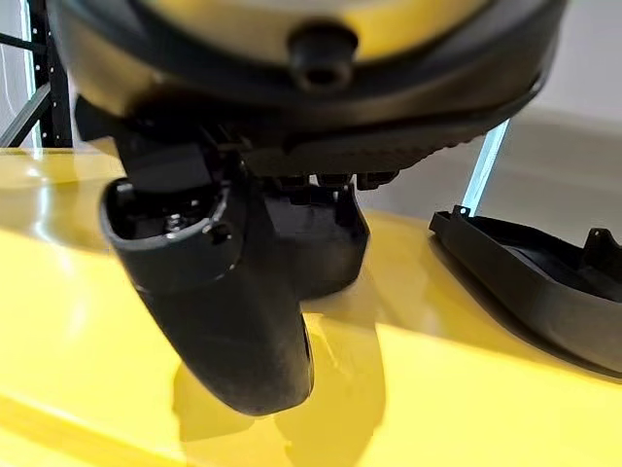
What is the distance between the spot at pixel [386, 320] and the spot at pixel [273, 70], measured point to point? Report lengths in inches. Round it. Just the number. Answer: 6
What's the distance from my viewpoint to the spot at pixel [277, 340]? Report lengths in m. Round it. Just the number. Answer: 0.07
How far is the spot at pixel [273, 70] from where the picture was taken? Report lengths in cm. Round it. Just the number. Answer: 5
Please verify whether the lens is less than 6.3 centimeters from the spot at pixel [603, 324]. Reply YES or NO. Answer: NO
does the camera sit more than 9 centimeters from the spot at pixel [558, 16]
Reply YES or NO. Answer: NO
